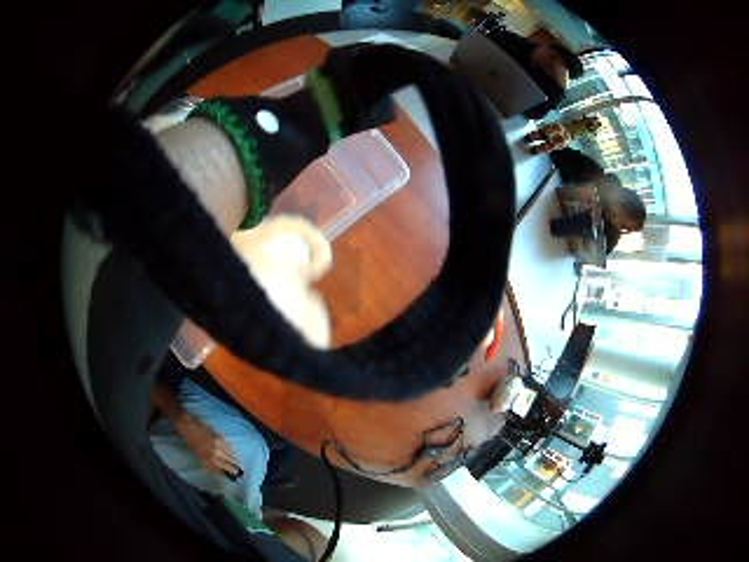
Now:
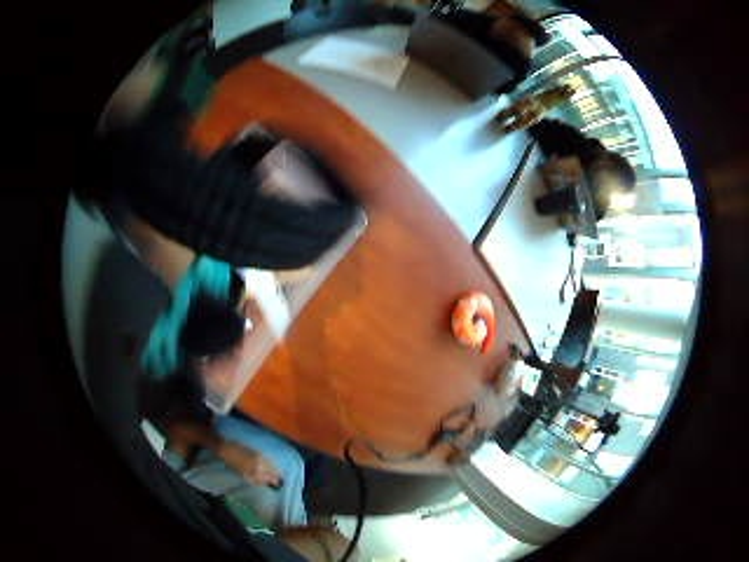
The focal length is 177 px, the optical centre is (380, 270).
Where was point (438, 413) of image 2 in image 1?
[429, 423]
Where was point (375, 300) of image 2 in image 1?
[389, 283]
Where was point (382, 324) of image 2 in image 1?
[391, 311]
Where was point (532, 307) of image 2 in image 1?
[535, 327]
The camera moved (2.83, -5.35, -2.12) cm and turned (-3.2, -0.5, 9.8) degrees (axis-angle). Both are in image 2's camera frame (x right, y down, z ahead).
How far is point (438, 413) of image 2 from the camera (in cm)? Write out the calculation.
Match in image 1: (429, 423)
Lens distortion: too large to triangulate
Depth ≈ 39.5 cm
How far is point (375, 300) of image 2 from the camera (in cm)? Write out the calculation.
Match in image 1: (389, 283)
Lens distortion: small
Without the rotation = (389, 283) rotated by (3.2, 0.5, -9.8) degrees = (392, 271)
Disparity in y = 271 − 300 = -29 px
Pixels from centre = 271 − 270 = 1 px
Depth = (focal length × move down − pixels from centre × move ahead) ÷ disparity = (177 × (-5.35) − 1 × (-2.12)) ÷ (-29) = (-946.95 − (-2.12)) ÷ (-29) = -944.83 ÷ (-29) = 32.6 cm
